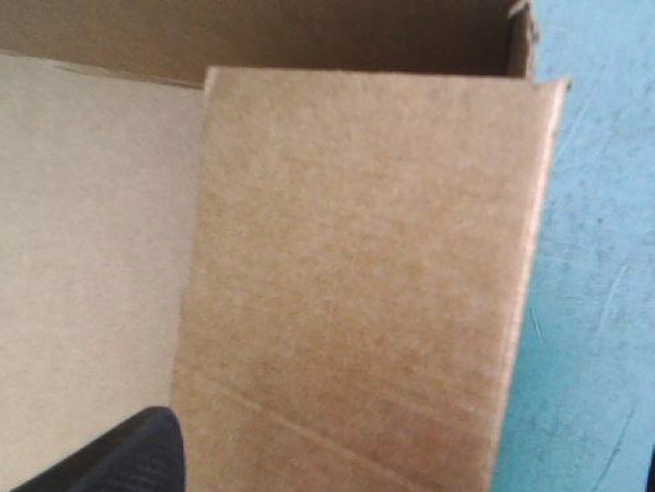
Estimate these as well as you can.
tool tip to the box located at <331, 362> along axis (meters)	0.026
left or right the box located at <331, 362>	left
